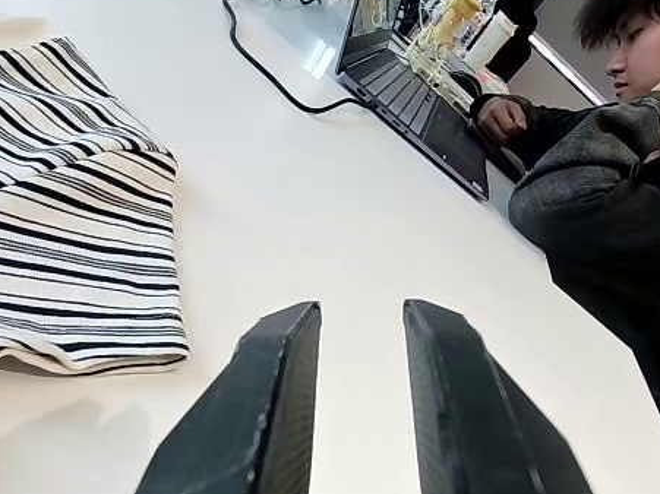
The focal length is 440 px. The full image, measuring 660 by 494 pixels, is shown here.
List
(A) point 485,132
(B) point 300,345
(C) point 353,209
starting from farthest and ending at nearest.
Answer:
(A) point 485,132, (C) point 353,209, (B) point 300,345

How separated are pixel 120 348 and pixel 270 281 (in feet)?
0.290

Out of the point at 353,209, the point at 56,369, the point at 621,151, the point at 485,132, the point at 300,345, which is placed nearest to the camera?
the point at 300,345

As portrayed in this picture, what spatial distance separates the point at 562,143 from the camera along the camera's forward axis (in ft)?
1.878

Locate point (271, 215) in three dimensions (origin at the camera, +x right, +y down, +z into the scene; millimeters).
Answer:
(-36, -19, 282)

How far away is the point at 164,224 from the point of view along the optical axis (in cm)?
22.2

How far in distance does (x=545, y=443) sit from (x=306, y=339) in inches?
1.73

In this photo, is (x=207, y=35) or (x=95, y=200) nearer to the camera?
(x=95, y=200)

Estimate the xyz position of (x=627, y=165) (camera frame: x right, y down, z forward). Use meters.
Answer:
(0.357, -0.098, 0.517)

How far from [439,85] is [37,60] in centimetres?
76.8

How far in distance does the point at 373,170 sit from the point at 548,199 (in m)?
0.262

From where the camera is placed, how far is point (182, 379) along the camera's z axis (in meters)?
0.173

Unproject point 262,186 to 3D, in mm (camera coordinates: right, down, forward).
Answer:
(-43, -39, 298)

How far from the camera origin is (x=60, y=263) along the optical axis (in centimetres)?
17.7

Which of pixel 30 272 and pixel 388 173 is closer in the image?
pixel 30 272

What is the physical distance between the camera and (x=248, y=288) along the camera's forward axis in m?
0.227

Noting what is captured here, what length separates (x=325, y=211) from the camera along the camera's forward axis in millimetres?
322

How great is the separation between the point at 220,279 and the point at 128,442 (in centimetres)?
8.8

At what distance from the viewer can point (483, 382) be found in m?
0.063

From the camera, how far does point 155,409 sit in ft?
0.525

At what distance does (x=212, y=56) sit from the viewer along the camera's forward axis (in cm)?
38.7

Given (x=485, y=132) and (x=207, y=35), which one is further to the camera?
(x=485, y=132)
